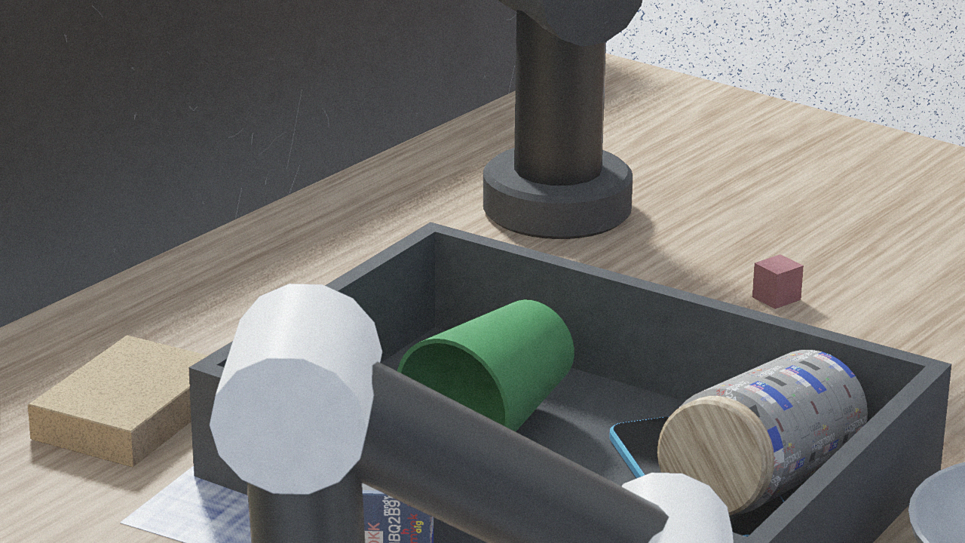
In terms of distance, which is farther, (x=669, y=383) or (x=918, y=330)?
(x=918, y=330)

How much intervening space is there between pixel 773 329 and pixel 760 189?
1.316 ft

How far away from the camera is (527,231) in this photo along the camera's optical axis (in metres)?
1.79

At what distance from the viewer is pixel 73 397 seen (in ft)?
4.93

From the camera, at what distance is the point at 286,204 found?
1.84m

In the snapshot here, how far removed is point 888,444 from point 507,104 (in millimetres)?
736

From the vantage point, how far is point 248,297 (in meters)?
1.69

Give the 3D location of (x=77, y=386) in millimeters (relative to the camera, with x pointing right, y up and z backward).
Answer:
(-257, -73, -1514)

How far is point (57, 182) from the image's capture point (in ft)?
5.84

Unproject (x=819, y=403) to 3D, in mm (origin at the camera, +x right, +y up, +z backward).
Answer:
(197, -77, -1395)

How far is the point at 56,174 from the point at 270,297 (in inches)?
36.45

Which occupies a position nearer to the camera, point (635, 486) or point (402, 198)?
point (635, 486)

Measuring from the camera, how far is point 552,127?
1774 millimetres

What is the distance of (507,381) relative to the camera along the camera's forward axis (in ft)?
4.72

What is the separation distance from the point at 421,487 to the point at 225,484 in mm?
582

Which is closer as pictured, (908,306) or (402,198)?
(908,306)

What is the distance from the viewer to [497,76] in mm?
2203
